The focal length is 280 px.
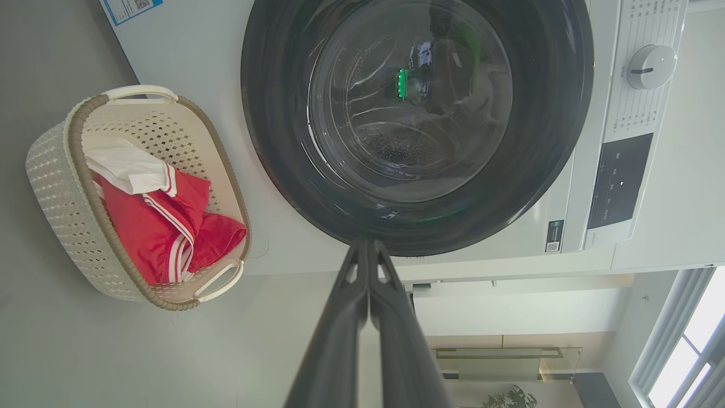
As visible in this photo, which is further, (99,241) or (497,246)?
(497,246)

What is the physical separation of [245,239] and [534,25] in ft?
1.717

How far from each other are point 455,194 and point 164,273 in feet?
1.465

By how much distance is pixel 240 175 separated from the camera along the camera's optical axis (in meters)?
0.508

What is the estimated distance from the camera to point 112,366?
396mm

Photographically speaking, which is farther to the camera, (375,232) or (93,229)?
(375,232)

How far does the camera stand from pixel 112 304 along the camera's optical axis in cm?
40.5

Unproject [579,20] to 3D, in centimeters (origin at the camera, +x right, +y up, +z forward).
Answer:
(25.1, 22.9, 30.9)

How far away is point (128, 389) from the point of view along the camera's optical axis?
0.416m

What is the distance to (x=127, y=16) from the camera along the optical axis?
38.7 centimetres

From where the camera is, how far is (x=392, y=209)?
47.4 cm

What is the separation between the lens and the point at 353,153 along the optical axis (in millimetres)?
483

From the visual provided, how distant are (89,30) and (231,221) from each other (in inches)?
13.46

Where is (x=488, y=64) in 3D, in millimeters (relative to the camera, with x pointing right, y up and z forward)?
(177, 217, 390)

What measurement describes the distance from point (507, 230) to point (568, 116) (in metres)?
0.211

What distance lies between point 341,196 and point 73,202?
1.076 ft

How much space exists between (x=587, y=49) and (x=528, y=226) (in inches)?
11.10

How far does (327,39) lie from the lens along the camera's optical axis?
39.5 cm

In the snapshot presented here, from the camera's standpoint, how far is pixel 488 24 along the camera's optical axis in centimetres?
36.1

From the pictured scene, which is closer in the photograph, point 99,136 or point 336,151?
point 99,136

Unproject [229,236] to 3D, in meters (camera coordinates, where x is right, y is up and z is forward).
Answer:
(-0.224, -0.034, 0.457)
